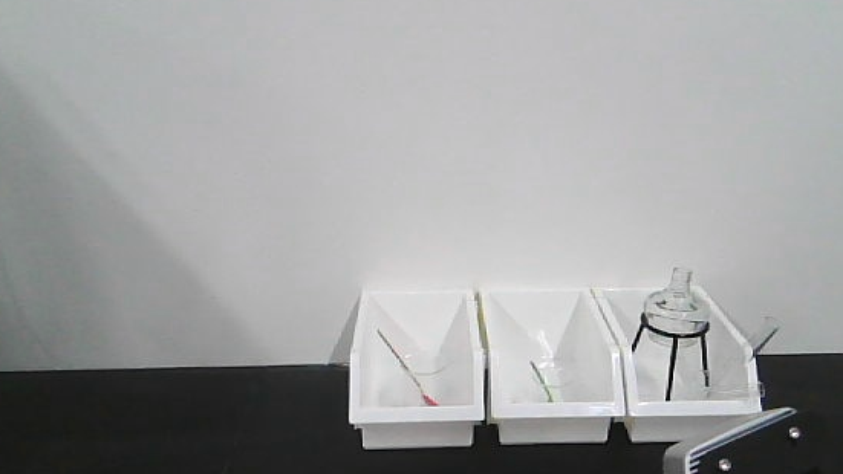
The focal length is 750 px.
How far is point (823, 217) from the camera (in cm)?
103.4
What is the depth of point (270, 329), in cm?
104.6
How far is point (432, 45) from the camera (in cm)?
90.9
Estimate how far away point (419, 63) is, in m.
0.918
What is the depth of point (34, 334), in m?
1.032
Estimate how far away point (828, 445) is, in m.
0.339
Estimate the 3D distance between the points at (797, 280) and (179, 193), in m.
0.854
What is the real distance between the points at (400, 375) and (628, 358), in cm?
32.5
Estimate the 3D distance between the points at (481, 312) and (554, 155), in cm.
22.8
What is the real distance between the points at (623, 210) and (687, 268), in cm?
12.9
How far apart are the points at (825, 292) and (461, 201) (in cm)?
54.2
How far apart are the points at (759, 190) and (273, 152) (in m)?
0.642
